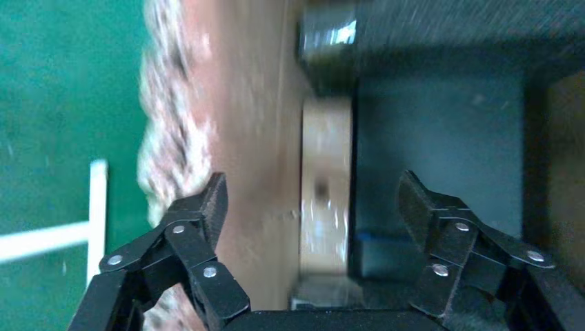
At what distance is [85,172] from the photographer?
38.0 centimetres

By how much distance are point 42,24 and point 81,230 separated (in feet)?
0.871

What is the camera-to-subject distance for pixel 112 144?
0.384 meters

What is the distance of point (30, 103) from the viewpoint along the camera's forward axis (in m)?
0.371

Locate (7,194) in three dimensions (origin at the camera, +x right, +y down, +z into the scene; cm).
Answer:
(-34.9, 3.1, 36.3)

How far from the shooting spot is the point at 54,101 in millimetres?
375

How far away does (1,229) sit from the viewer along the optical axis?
36.0 cm

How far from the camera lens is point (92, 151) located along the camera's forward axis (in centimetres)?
38.1

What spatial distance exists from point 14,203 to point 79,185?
74mm

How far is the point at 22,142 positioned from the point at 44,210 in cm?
8.9

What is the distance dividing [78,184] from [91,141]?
0.057 meters

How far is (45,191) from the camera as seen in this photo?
1.220ft

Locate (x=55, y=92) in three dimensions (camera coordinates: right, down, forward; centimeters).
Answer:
(-30.0, -9.7, 37.6)

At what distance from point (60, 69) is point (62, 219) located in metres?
0.191

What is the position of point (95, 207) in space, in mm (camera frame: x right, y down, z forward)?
(-253, 50, 381)

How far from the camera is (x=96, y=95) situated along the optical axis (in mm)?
381

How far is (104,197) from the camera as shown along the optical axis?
382 mm
